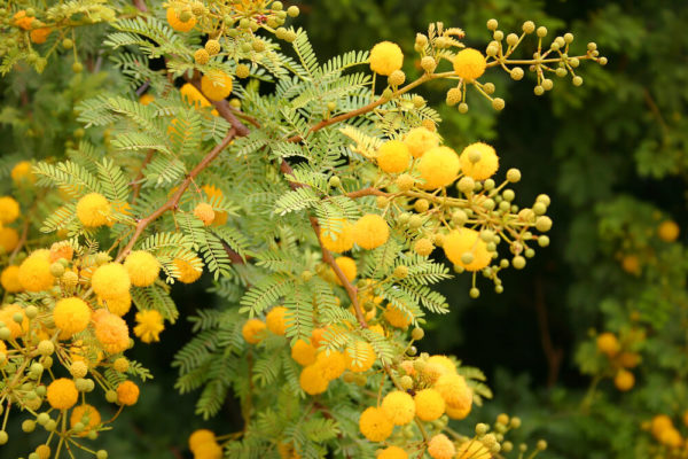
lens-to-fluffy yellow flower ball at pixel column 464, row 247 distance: 24.4 centimeters
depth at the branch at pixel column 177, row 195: 28.3 centimeters
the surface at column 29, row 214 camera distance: 36.6 centimeters
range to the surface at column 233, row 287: 36.0 centimeters
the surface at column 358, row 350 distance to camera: 26.6 centimeters
